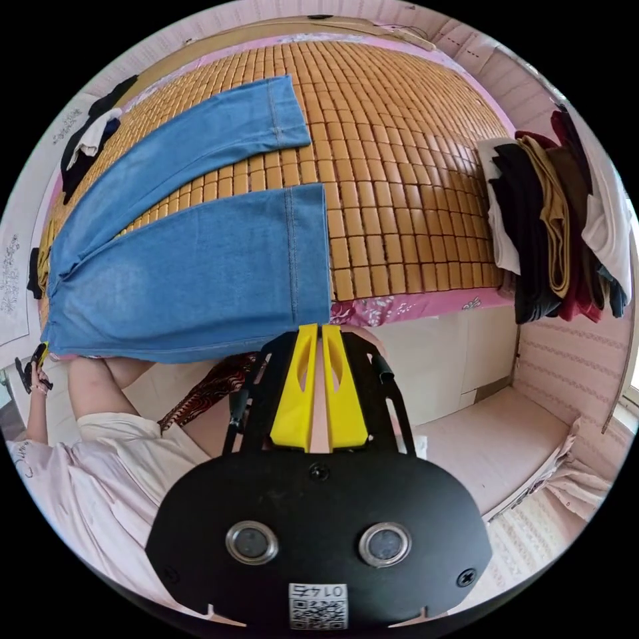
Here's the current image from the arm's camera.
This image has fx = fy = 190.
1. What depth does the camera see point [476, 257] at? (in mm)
Roughly 203 mm from the viewpoint.
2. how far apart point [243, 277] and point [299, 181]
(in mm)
My estimate is 138 mm.
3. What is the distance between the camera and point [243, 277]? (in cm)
Looks like 20.2 cm.
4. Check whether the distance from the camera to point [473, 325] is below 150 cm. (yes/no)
yes
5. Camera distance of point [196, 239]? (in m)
Roughly 0.189 m.
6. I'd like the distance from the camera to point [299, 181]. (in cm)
It's 18.8 cm away.
